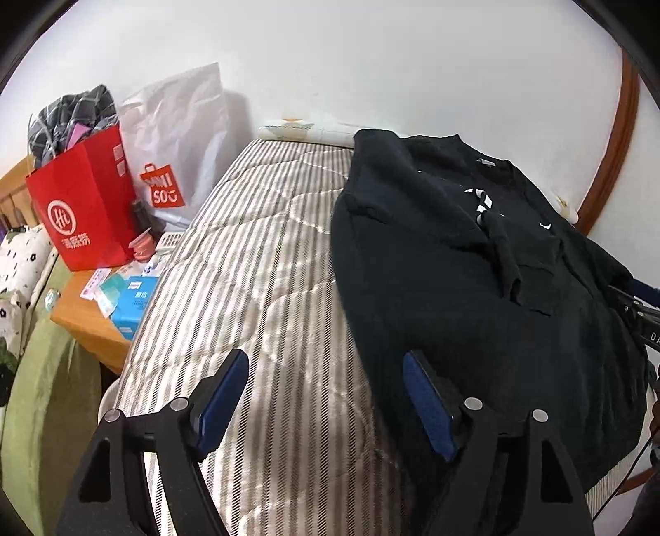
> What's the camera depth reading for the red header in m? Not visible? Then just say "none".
none
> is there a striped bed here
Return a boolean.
True
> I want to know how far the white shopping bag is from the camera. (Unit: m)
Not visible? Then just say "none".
Maybe 0.323m.
